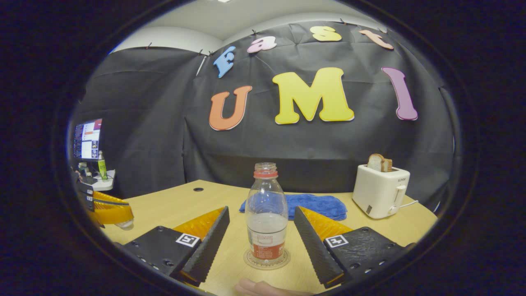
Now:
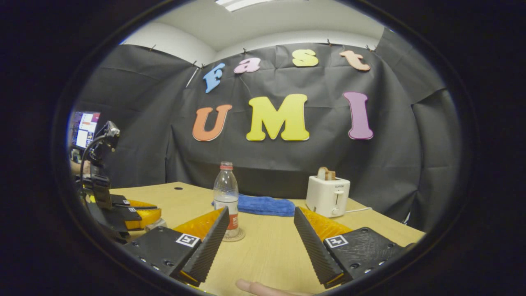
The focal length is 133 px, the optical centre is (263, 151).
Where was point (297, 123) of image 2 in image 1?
[338, 99]
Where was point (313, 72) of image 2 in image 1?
[340, 46]
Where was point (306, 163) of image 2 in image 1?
[354, 150]
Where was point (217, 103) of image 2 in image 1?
[234, 86]
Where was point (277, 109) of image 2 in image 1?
[309, 85]
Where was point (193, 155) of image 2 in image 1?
[213, 147]
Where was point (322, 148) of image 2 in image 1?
[370, 131]
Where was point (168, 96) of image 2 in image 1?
[177, 88]
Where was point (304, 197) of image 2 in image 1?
[350, 191]
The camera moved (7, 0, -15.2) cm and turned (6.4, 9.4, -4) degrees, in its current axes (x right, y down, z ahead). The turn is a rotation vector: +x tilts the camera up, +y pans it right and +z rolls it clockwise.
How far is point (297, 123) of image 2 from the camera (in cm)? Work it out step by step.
In image 1: (338, 99)
Lens distortion: too large to triangulate
Estimated depth ≈ 71.3 cm
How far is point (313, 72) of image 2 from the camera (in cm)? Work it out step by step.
In image 1: (340, 46)
Lens distortion: too large to triangulate
Estimated depth ≈ 73.3 cm
